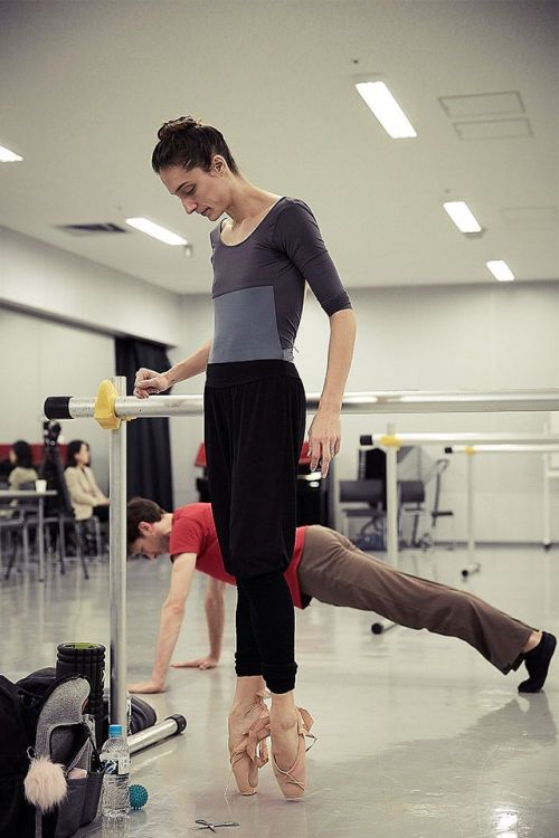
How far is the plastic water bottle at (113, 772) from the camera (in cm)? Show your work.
Opposite edges: (115, 724), (115, 819)
Actual size: about 19.1 cm
Apparent size = 819 - 724 = 95 px
Focal length: about 1100 px
Distance = focal length * actual size / apparent size = 1100 * 19.1 / 95 = 221.2 cm
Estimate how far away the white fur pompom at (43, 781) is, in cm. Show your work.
Opposite edges: (42, 756), (42, 813)
Actual size: about 10.4 cm
Apparent size = 813 - 756 = 57 px
Distance = focal length * actual size / apparent size = 1100 * 10.4 / 57 = 200.7 cm
